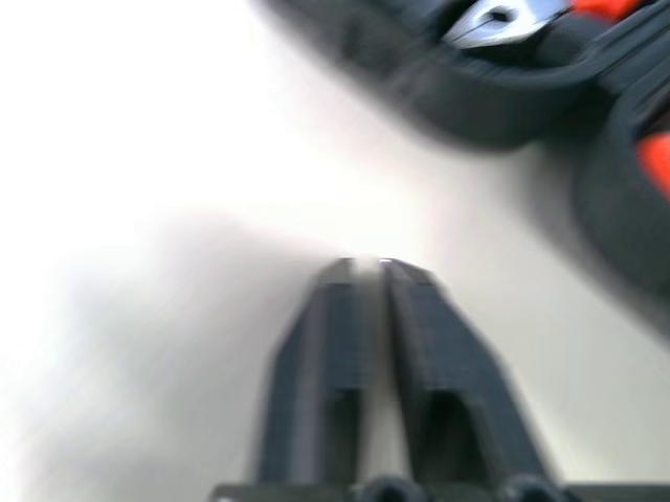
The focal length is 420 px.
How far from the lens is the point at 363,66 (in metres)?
0.128

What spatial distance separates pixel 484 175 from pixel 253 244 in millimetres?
69

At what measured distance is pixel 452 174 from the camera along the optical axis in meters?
0.121

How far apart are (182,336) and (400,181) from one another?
0.234ft

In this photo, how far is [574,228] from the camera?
0.384 feet

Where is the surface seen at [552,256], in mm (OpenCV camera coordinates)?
(60, 1, 113)

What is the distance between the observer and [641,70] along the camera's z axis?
0.104 meters

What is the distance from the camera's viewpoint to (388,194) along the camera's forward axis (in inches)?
4.57

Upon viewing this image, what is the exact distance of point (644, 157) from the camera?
9.5cm

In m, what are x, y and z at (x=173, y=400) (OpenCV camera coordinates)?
(-0.034, 0.031, 0.086)

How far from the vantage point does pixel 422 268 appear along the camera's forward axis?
123 mm

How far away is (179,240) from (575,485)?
98mm

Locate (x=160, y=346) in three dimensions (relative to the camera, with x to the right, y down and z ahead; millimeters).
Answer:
(-42, 23, 99)

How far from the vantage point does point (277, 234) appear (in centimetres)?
10.8

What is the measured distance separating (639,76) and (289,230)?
0.317 feet

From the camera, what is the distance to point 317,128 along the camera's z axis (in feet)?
0.415

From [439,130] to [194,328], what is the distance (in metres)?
0.089
